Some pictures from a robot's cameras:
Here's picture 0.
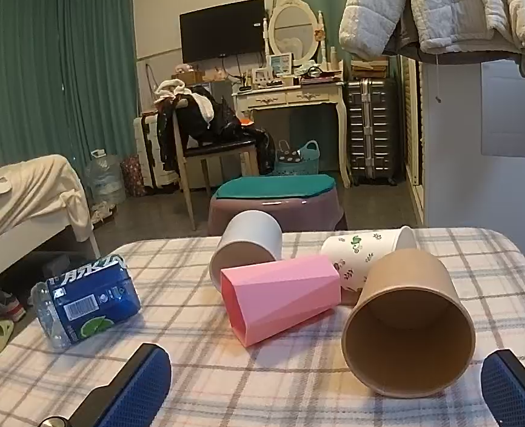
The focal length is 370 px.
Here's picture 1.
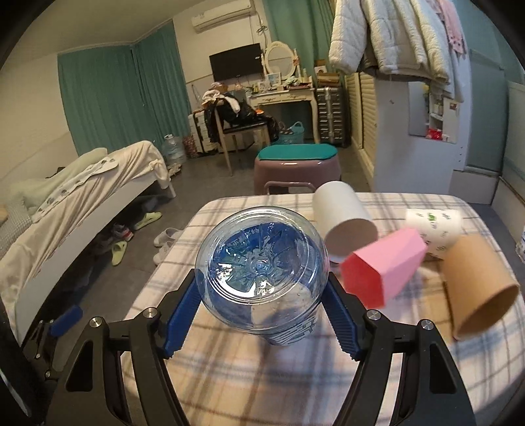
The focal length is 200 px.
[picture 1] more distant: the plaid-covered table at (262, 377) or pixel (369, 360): plaid-covered table at (262, 377)
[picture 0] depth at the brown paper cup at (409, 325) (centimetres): 28
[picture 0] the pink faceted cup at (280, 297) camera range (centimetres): 30
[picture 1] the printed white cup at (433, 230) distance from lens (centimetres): 18
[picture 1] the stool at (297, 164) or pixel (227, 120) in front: stool at (297, 164)
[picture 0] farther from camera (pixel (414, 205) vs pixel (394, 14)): pixel (414, 205)
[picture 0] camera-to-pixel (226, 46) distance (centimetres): 277
